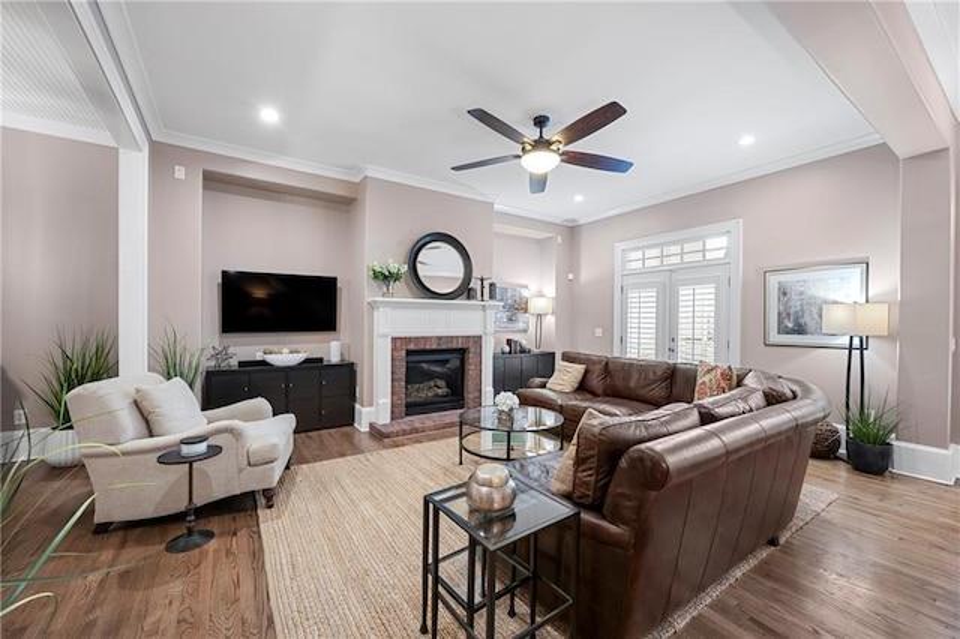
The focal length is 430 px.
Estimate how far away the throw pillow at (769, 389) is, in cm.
299.7
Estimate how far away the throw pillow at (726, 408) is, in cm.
235.1
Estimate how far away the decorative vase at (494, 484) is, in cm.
173.7
